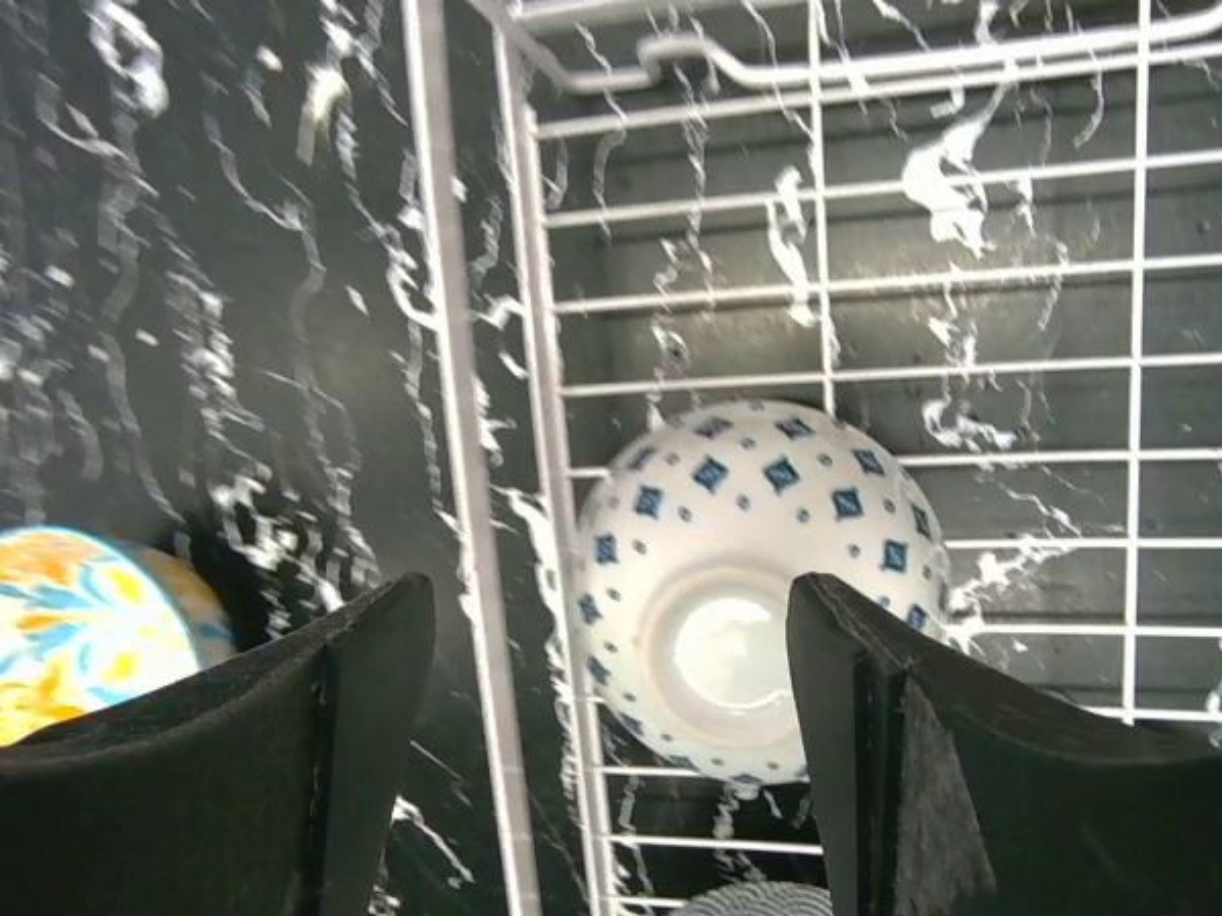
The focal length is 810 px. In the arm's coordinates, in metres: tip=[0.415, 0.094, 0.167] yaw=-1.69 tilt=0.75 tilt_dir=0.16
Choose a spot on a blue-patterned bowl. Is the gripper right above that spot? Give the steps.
Blue-patterned bowl: pixel (741, 498)
Where the gripper would land: (676, 522)
Gap right in the image: about 0.016 m
Gap up in the image: about 0.007 m
Image right, in the arm's axes = (cos(yaw), sin(yaw)) = (cos(-1.69), sin(-1.69)) = (-0.119, -0.993)
Image up, in the arm's axes = (-sin(yaw), cos(yaw)) = (0.993, -0.119)
Move = gap right * image right + gap up * image up = 0.016 * (-0.119, -0.993) + 0.007 * (0.993, -0.119) = (0.005, -0.017) m
Goal = tip + move = (0.415, 0.094) + (0.005, -0.017) = (0.420, 0.077) m
Distance to move = sqrt(0.005^2 + (-0.017)^2) = 0.018 m
Lined up (within 0.02 m)? 0.018 < 0.02, so yes
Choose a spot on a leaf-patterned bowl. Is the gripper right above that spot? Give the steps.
Leaf-patterned bowl: pixel (92, 633)
Where the gripper would land: (676, 522)
Gap right in the image: about -0.282 m
Gap up in the image: about -0.079 m
Image right, in the arm's axes = (cos(yaw), sin(yaw)) = (cos(-1.69), sin(-1.69)) = (-0.119, -0.993)
Image up, in the arm's axes = (-sin(yaw), cos(yaw)) = (0.993, -0.119)
Move = gap right * image right + gap up * image up = -0.282 * (-0.119, -0.993) + (-0.079) * (0.993, -0.119) = (-0.045, 0.289) m
Goal = tip + move = (0.415, 0.094) + (-0.045, 0.289) = (0.370, 0.383) m
Distance to move = sqrt((-0.045)^2 + 0.289^2) = 0.292 m
Lined up (within 0.02 m)? 0.292 >= 0.02, so no
